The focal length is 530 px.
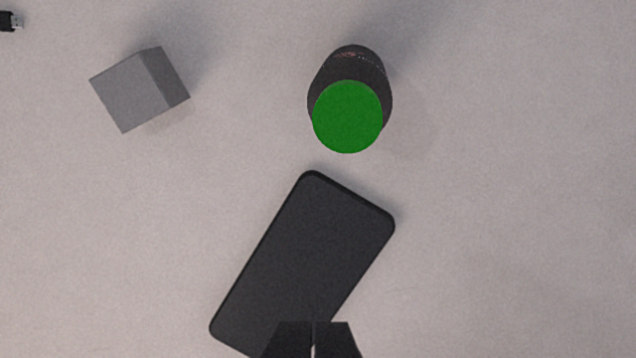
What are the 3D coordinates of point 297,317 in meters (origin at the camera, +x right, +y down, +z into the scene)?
(-0.015, 0.103, 0.393)

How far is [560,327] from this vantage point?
0.387 metres

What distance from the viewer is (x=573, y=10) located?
317mm

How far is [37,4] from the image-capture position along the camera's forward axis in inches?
13.49

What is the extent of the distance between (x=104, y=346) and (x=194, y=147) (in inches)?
7.46

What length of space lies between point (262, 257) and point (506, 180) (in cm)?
17.7

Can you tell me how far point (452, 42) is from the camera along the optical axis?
329 millimetres

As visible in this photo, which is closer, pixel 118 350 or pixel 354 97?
pixel 354 97

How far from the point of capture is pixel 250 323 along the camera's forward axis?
0.398m

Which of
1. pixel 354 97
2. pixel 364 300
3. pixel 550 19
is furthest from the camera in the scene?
pixel 364 300

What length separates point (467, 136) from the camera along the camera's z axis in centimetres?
34.7

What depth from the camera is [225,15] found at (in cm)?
33.5

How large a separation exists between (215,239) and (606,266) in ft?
0.913

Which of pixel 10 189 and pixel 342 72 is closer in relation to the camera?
pixel 342 72

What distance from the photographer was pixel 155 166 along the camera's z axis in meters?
0.372

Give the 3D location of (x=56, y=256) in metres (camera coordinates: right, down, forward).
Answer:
(-0.200, 0.059, 0.403)

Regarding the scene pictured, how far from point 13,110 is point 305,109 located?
0.672 ft
